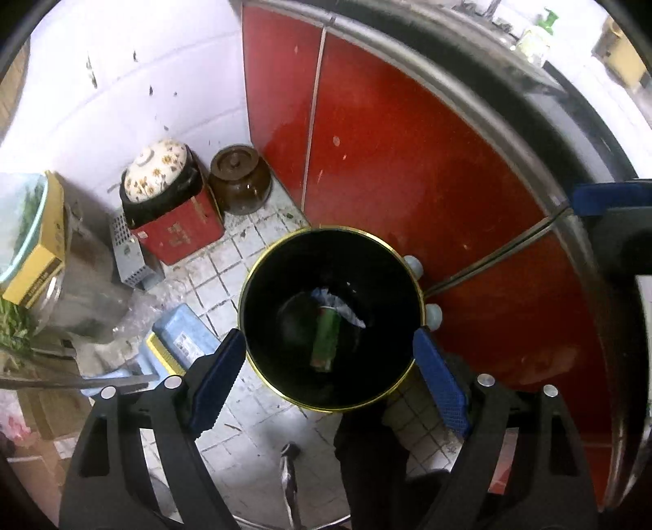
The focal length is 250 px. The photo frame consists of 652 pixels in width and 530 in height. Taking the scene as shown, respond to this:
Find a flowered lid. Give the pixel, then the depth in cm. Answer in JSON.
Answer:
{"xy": [157, 169], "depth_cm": 51.3}

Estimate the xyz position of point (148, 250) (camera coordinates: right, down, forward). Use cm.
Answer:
(-59.1, -4.9, 67.9)

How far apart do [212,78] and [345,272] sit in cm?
67.6

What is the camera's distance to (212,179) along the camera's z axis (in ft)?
2.314

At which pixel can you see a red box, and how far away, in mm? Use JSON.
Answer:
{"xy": [179, 228], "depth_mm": 647}

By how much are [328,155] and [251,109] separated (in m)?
0.437

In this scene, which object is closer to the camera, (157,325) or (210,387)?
(210,387)

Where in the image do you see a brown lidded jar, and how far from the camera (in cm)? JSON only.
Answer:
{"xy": [241, 179], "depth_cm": 70.7}

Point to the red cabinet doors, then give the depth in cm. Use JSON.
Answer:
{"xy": [408, 171], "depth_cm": 30.7}

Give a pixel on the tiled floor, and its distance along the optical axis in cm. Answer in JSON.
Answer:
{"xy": [253, 412], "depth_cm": 65.0}

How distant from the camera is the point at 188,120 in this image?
0.606 metres

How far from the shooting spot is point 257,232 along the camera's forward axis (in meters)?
0.865

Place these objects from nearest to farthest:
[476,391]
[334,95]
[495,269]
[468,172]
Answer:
[476,391] < [468,172] < [495,269] < [334,95]

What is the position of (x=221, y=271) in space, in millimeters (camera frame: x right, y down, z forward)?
(-358, 22, 801)

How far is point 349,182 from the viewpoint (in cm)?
44.9

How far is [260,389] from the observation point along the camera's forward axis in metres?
0.678

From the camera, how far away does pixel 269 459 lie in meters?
0.599

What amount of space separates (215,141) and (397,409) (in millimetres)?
1105

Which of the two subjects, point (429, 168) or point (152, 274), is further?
point (152, 274)

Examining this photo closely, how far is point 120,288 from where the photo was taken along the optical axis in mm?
609

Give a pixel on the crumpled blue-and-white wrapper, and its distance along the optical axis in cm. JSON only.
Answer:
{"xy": [338, 304], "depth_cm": 52.7}

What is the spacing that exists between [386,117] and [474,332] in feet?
1.138

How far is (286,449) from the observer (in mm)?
589
